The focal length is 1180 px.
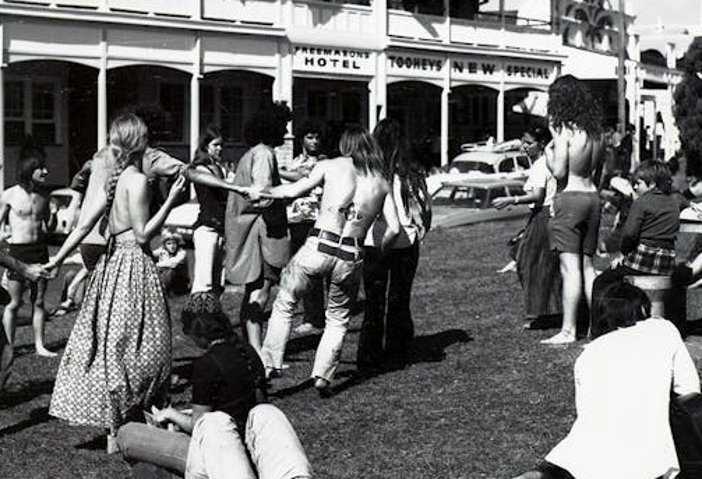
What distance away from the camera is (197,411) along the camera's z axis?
16.7ft

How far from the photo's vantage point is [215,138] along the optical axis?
7.52 m

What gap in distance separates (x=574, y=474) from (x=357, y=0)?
4.25 m

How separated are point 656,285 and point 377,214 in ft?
6.51

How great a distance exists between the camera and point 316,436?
5984mm

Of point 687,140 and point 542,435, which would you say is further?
point 687,140

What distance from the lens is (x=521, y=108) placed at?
360 inches

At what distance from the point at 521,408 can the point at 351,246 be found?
52.7 inches

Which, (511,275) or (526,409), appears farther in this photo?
(511,275)

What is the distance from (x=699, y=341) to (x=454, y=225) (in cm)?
384

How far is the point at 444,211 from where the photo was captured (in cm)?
986

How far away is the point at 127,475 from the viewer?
18.2ft

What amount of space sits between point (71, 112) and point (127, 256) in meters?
2.10

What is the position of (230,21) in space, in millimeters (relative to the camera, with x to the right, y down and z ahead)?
(-824, -1494, 8062)

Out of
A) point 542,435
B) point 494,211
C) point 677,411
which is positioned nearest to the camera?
point 677,411

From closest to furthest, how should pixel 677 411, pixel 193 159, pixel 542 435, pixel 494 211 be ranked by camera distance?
1. pixel 677 411
2. pixel 542 435
3. pixel 193 159
4. pixel 494 211

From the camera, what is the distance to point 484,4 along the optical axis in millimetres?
8474

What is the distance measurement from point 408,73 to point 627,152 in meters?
2.11

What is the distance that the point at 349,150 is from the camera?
22.3 feet

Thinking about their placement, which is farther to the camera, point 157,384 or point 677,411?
point 157,384

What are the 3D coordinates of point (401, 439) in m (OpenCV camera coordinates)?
(0.25, 0.98, 5.81)

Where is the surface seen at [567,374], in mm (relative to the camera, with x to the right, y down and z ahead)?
(1238, 774, 6759)

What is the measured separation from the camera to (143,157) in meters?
5.95
